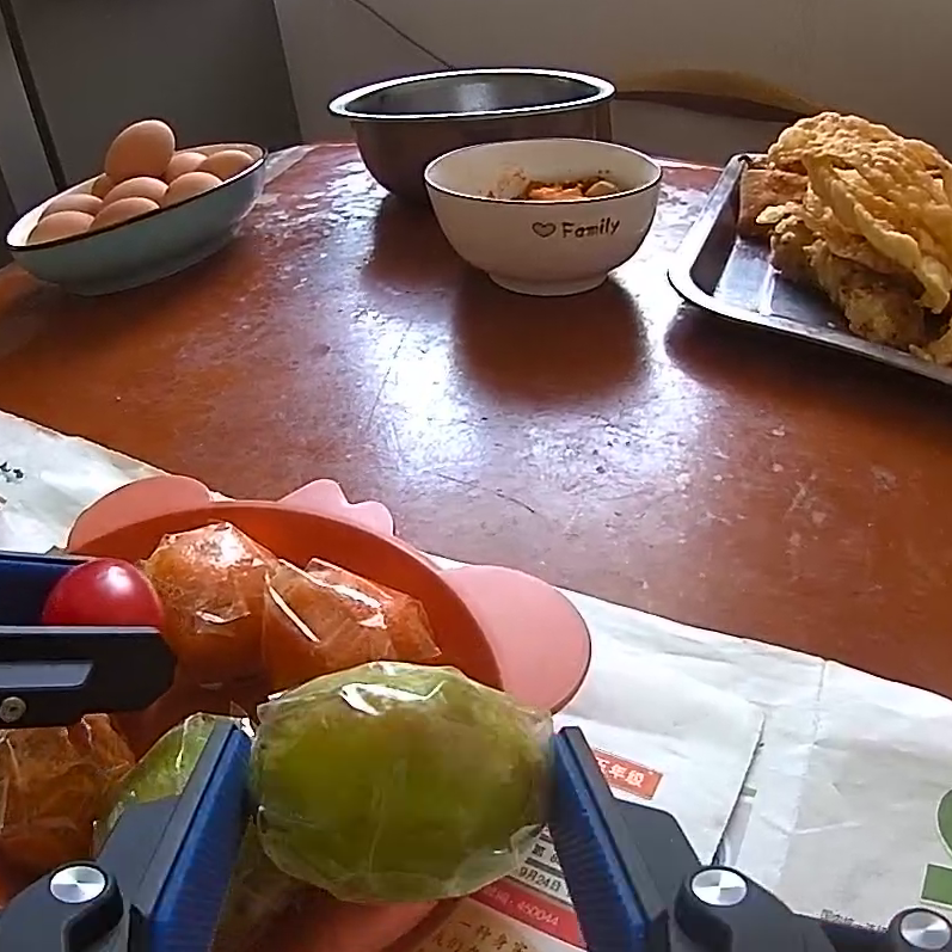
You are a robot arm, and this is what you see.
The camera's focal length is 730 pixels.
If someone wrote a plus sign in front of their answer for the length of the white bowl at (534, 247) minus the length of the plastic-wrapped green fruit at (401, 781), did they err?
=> no
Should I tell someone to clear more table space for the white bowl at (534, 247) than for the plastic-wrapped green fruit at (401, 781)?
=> yes
